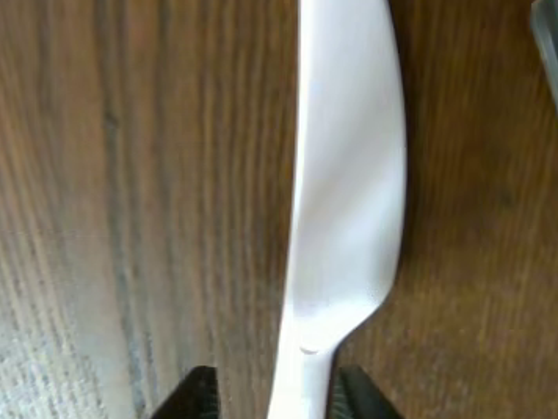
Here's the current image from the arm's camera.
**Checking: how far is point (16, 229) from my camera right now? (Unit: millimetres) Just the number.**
105

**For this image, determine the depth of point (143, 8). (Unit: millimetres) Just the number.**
90

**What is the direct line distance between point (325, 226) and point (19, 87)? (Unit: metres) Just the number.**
0.064

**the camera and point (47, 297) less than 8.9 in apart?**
yes

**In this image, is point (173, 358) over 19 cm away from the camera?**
no

